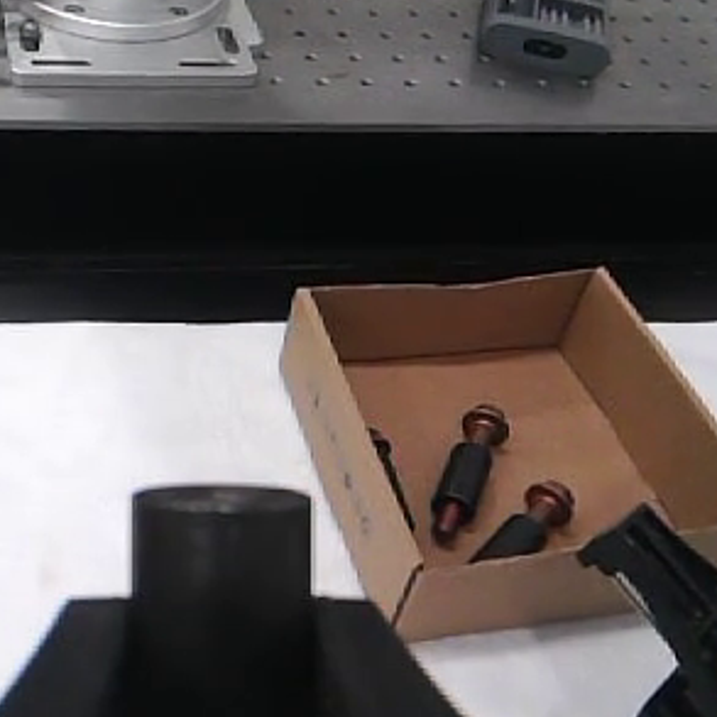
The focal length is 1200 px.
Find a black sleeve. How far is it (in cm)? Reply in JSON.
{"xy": [219, 561], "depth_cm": 10.6}
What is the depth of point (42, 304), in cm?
59.6
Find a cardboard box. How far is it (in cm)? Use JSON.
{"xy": [671, 402], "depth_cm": 50.1}
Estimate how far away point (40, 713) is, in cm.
9.2
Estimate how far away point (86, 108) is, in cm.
58.3
